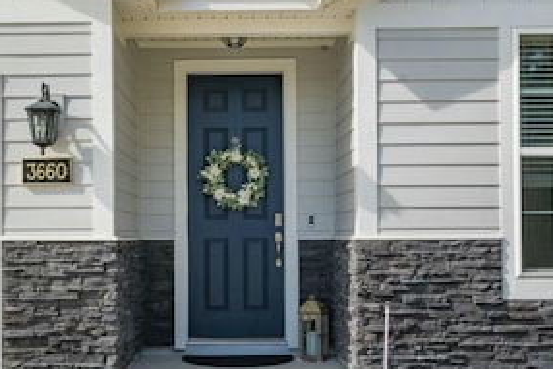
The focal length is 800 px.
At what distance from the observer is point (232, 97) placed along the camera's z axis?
24.4 ft

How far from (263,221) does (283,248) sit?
306 millimetres

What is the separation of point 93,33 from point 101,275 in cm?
173

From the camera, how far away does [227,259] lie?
7318 mm

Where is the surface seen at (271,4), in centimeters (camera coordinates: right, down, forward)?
(-4, -133, 601)

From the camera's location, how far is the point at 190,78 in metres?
7.40

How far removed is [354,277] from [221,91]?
94.3 inches

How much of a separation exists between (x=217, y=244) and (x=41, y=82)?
94.5 inches

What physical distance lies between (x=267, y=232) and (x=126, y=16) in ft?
7.75

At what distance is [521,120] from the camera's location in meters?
5.96

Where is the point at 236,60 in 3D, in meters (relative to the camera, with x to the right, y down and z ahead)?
(-0.37, -1.13, 7.34)

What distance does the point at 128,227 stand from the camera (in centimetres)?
652

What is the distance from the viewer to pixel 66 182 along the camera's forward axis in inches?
220

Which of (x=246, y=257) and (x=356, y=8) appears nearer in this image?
(x=356, y=8)

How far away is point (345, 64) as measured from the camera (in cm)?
669

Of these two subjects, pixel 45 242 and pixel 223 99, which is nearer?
pixel 45 242

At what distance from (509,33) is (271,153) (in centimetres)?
235

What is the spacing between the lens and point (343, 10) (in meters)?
6.15

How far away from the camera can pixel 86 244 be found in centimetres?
561

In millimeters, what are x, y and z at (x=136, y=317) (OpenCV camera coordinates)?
(-1193, 1133, 6653)
